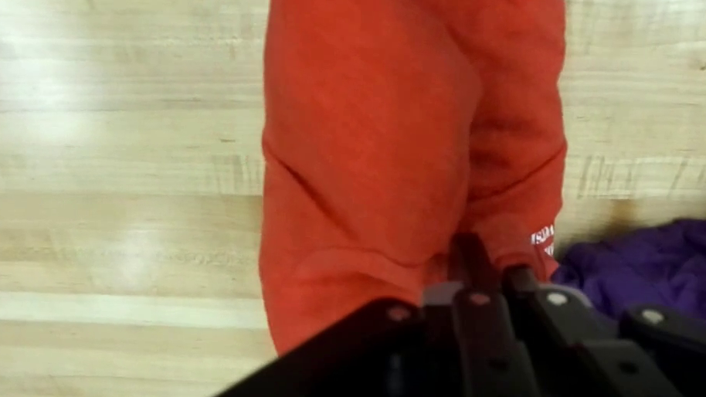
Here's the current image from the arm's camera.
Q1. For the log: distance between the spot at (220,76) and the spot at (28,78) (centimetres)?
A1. 10.6 centimetres

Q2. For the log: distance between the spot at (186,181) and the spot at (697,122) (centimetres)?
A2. 27.1 centimetres

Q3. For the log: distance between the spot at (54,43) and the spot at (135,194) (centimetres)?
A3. 9.0 centimetres

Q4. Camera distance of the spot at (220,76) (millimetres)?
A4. 293 millimetres

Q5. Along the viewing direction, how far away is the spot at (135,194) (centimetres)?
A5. 34.2 centimetres

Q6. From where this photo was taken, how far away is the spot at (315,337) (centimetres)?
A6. 10.9 centimetres

